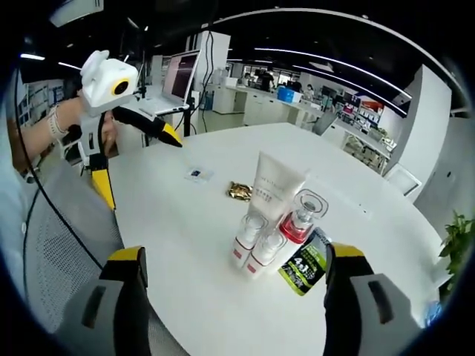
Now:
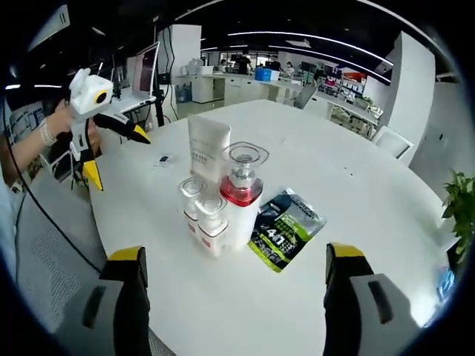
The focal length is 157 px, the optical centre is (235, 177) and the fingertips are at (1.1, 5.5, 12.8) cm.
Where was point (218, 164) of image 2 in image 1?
[283, 205]
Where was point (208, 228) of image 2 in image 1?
[262, 258]
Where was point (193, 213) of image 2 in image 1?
[247, 242]
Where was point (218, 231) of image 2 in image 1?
[270, 261]
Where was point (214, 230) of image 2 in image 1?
[267, 260]
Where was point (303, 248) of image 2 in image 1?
[323, 276]
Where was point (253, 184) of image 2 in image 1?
[309, 227]
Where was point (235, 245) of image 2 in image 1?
[270, 270]
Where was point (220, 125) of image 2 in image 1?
[297, 175]
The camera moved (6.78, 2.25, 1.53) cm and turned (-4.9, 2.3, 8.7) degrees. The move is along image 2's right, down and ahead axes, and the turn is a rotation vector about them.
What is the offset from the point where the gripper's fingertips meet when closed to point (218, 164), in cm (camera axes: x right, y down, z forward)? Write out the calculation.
In image 1: (283, 205)
Lens distortion: small
Without the rotation = (283, 205) rotated by (4.9, -2.3, -8.7) degrees = (278, 184)
Shift in x = 278 − 218 = 60 px
Pixels from centre = 278 − 235 = 43 px
Depth = (focal length × move right − pixels from centre × move ahead) ÷ shift = (157 × 6.78 − 43 × 1.53) ÷ 60 = (1064.46 − 65.79) ÷ 60 = 998.67 ÷ 60 = 16.6 cm
Right of the camera = (x − centre x) × depth ÷ focal length = (218 − 235) × 16.6 ÷ 157 = -1.8 cm
Down from the camera = (y − centre y) × depth ÷ focal length = (164 − 177) × 16.6 ÷ 157 = -1.4 cm
From the fingertips = (right, down, depth) − fingertips = (-1.8, -1.4, 16.6) − (1.1, 5.5, 12.8) = (-2.9, -6.9, 3.8) cm
Is that point where the fingertips would close? no
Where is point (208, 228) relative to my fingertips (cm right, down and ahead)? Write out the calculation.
In image 1: (262, 258)
Lens distortion: too large to triangulate
Estimated depth ≈ 16.1 cm
Right of the camera ≈ -3.0 cm
Down from the camera ≈ 5.4 cm
From the fingertips = (right, down, depth) − fingertips = (-3.0, 5.4, 16.1) − (1.1, 5.5, 12.8) = (-4.1, -0.1, 3.3) cm
Is that point where the fingertips would close? no
